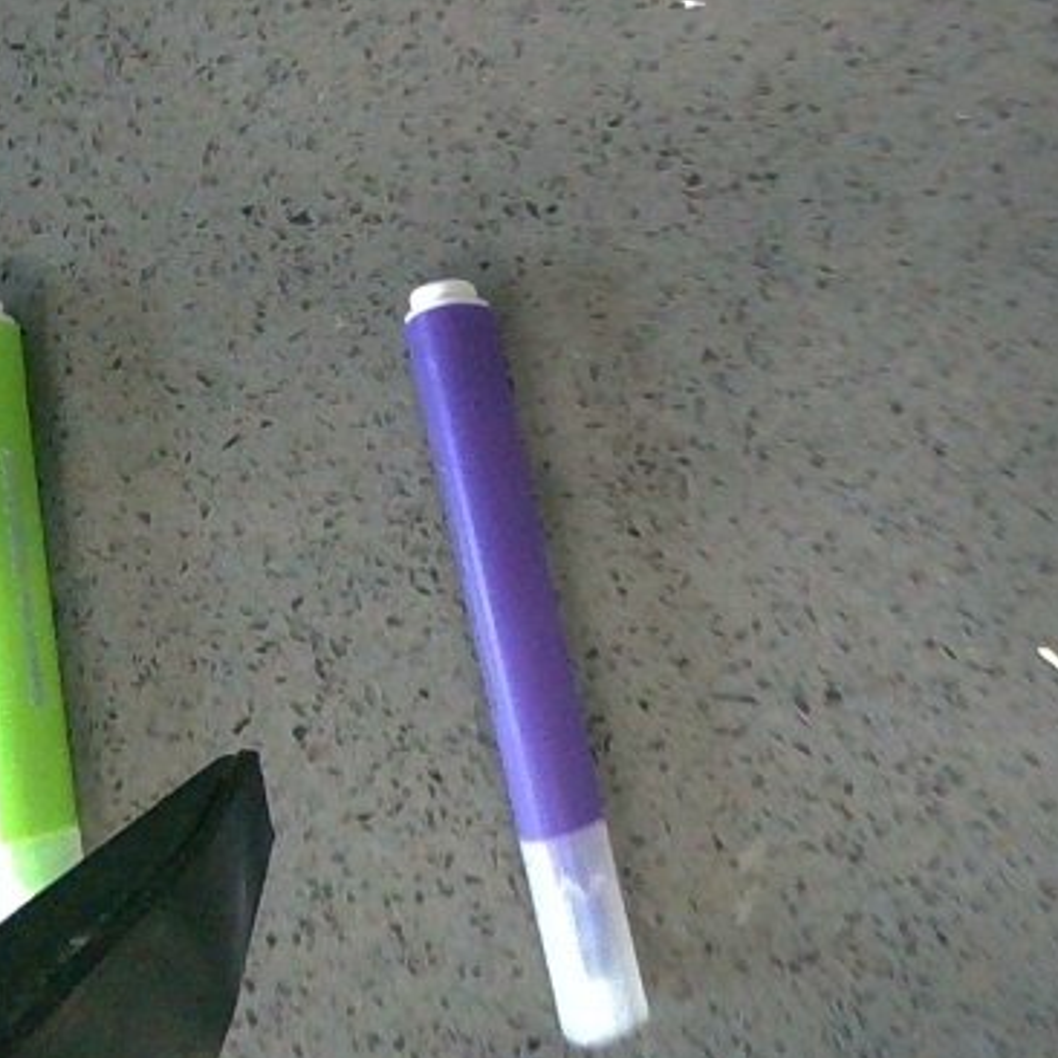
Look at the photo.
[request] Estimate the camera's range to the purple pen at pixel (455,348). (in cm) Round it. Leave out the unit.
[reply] 19
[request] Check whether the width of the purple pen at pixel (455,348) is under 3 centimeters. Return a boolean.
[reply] true
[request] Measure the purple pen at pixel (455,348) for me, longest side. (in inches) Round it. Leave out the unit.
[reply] 5
